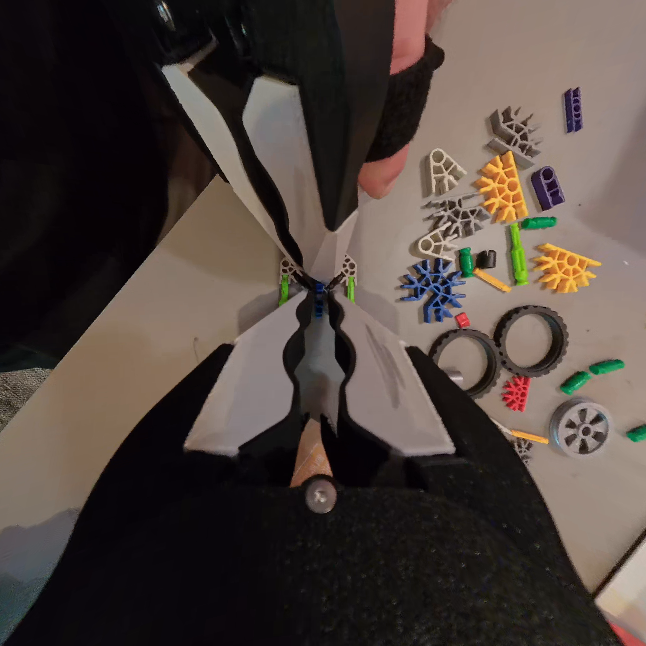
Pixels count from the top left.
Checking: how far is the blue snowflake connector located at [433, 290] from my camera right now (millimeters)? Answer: 159
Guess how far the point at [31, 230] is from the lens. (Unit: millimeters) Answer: 156
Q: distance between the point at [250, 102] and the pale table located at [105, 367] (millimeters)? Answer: 160
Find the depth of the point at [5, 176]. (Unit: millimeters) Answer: 139
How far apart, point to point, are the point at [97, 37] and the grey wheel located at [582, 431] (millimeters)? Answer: 396
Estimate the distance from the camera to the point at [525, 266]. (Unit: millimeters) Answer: 161
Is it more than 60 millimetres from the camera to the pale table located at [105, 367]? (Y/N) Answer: Y.
